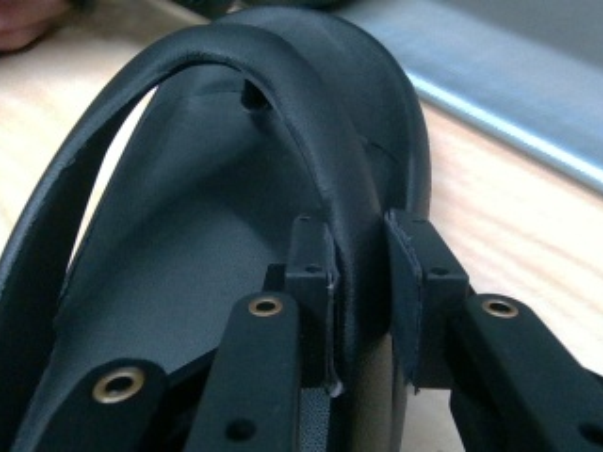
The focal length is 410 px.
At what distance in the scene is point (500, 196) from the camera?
0.174 metres

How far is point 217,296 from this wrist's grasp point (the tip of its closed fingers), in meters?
0.047

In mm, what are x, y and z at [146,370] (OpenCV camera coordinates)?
(-22, 20, 59)

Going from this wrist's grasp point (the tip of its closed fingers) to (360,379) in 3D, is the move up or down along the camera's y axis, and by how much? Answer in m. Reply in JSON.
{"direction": "down", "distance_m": 0.026}

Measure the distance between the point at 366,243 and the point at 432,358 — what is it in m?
0.028

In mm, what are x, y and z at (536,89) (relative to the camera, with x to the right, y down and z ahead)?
(121, -71, 206)

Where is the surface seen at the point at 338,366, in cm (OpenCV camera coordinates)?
(0.8, 2.9, 8.3)

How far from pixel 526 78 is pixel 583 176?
0.070 m

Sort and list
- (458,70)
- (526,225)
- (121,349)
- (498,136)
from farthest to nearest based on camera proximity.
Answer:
(458,70)
(498,136)
(526,225)
(121,349)

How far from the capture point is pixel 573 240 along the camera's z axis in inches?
6.33

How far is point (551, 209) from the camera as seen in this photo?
16.9 cm

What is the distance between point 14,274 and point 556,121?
230 mm

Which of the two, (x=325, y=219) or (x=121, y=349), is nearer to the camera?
(x=325, y=219)

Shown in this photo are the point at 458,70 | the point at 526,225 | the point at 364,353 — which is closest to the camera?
the point at 364,353

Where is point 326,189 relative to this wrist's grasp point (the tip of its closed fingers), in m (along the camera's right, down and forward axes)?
(-0.008, -0.015, -0.021)

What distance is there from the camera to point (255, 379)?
0.055 metres

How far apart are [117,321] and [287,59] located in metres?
0.100

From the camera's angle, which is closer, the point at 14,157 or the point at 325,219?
the point at 325,219

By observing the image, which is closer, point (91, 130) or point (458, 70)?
point (91, 130)

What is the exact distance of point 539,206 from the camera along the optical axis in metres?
0.170

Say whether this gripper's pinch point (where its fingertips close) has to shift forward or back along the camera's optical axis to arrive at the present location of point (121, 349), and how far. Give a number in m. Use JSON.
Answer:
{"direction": "forward", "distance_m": 0.019}

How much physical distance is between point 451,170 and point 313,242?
4.77 inches

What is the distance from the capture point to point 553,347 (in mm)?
58

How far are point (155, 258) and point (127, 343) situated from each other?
0.102 feet

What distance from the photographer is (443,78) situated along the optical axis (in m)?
0.213

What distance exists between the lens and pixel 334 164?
0.093 metres

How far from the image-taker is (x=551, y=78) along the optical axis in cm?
21.0
